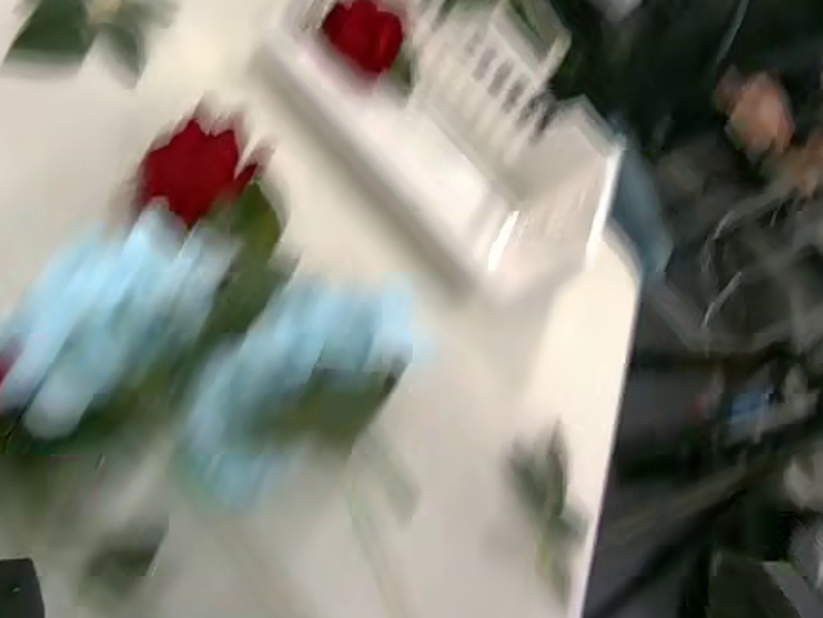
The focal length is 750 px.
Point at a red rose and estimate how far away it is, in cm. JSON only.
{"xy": [371, 40], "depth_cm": 74.4}
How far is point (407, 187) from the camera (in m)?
0.662
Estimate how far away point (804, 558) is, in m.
2.272
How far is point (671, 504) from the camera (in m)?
1.227
